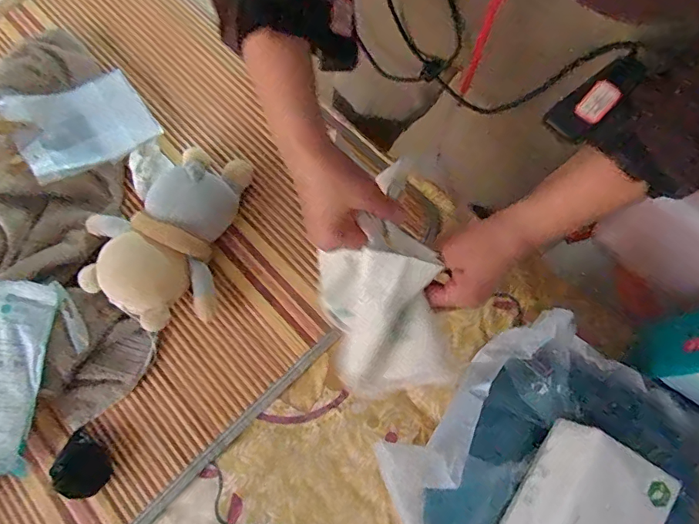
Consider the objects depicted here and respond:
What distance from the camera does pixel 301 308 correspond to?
63.7 centimetres

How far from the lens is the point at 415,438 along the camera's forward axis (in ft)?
1.93

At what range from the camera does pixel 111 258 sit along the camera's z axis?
60.2 centimetres

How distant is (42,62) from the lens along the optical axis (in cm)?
76.0

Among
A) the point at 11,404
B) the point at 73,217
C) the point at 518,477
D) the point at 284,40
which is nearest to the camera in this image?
the point at 284,40

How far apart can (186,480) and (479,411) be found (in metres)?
0.39

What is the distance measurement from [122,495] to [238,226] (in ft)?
1.29

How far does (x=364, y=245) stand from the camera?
384 millimetres

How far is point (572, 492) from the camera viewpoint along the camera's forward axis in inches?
16.17

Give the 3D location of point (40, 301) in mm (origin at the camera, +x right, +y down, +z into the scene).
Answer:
(-416, 54, 593)

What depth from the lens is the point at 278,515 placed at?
57.2cm

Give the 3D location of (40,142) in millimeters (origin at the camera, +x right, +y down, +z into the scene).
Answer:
(-471, -182, 671)

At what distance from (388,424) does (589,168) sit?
16.03 inches

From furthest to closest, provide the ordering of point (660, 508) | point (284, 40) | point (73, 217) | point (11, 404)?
point (73, 217) > point (11, 404) > point (660, 508) > point (284, 40)

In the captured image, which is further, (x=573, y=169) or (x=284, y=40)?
(x=573, y=169)

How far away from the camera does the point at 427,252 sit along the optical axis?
1.270 feet

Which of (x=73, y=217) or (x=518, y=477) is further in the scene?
(x=73, y=217)

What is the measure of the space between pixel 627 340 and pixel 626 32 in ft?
1.45

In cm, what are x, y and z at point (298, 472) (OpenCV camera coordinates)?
(-6.8, 28.0, 58.8)

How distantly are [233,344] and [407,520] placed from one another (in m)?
0.33

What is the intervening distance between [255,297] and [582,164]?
1.497 feet

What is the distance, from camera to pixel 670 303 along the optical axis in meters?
0.60

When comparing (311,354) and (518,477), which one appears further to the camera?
(311,354)
